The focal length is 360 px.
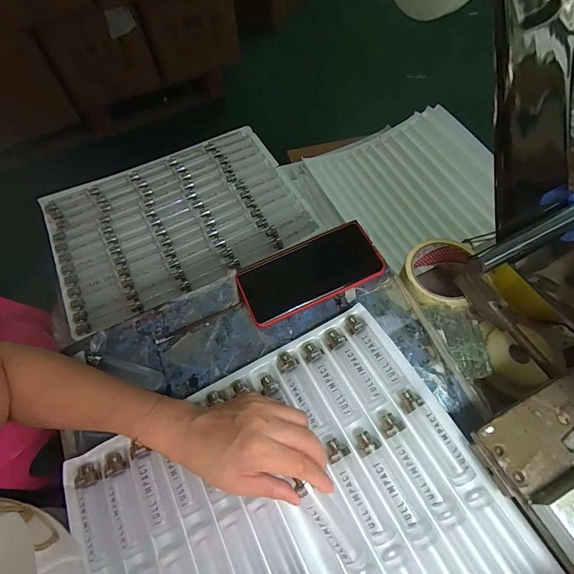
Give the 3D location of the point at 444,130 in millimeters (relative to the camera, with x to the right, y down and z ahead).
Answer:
(391, -387, 883)

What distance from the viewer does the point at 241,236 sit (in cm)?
66.1

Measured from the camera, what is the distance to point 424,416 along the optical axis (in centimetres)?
32.6

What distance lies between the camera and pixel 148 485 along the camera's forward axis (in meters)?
0.318

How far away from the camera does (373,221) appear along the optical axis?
949mm

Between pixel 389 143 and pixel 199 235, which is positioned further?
pixel 389 143

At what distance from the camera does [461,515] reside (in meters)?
0.289

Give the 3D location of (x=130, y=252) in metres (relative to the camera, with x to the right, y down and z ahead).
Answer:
(-0.287, -0.064, 0.653)

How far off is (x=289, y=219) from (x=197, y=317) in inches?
12.42

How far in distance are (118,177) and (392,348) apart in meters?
0.673

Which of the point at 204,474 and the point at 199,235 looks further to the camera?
the point at 199,235

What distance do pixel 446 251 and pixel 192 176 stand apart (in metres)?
0.534

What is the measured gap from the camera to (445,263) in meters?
0.476

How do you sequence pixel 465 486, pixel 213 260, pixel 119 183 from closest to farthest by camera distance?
pixel 465 486 < pixel 213 260 < pixel 119 183

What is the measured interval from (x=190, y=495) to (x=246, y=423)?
9.7 centimetres

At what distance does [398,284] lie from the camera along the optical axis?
39.9 cm

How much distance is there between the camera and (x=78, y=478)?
0.326m

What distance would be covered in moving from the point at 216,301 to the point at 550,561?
375 mm

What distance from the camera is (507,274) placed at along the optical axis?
1.511ft

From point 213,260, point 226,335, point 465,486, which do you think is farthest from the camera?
point 213,260

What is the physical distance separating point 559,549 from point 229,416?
25.2cm

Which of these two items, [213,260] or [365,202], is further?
[365,202]

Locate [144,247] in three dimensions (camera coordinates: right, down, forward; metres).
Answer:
(-0.265, -0.074, 0.661)
